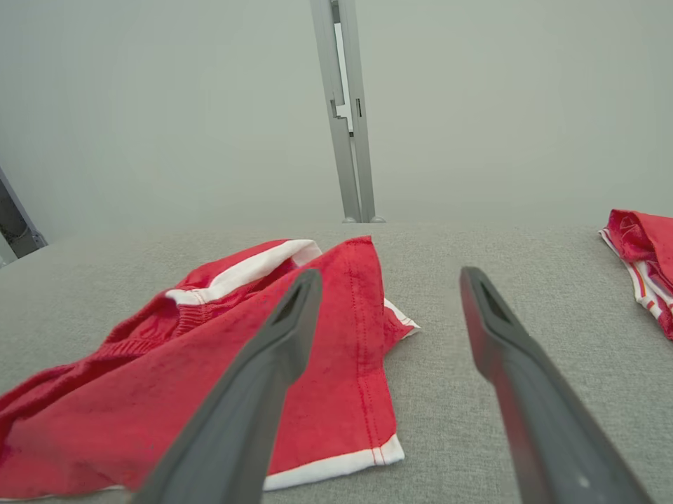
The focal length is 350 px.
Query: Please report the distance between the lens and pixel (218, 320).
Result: 22.0 cm.
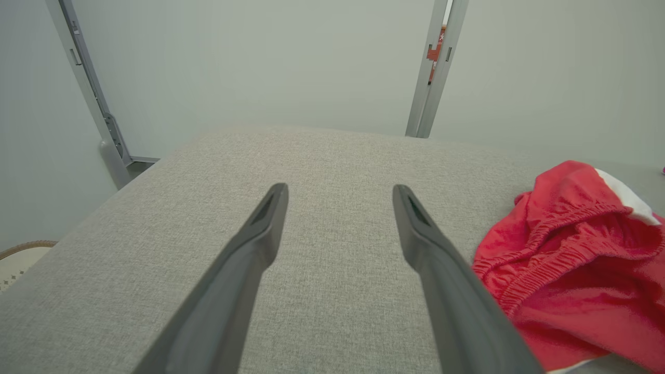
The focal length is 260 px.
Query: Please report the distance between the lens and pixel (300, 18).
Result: 64.4 cm.
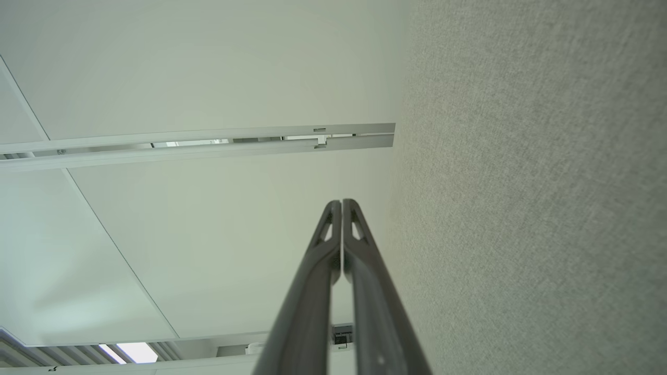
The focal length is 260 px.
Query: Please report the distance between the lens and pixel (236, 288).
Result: 109.6 cm.
